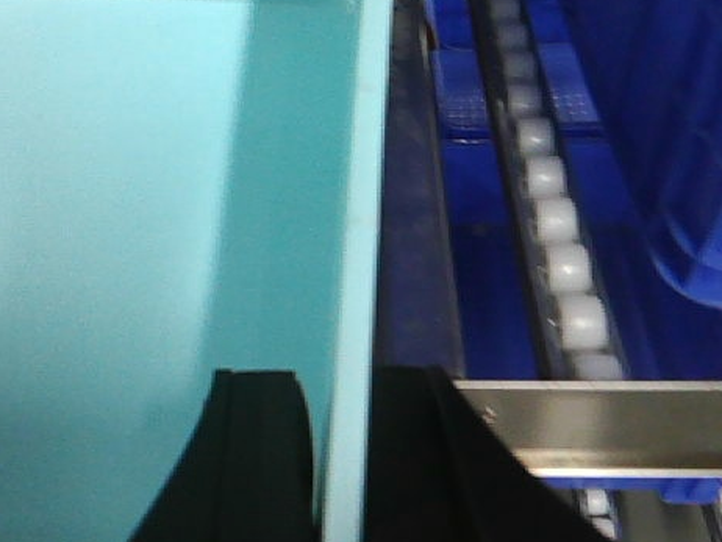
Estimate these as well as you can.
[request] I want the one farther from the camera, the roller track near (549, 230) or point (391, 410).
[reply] The roller track near (549, 230).
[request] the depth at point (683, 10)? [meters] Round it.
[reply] Around 0.38 m.
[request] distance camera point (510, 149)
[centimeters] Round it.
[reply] Around 50 cm.
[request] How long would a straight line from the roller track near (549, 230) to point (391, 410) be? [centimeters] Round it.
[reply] Around 37 cm.
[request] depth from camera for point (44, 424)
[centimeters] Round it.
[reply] Around 18 cm.
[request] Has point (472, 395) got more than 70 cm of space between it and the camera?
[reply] Nope.
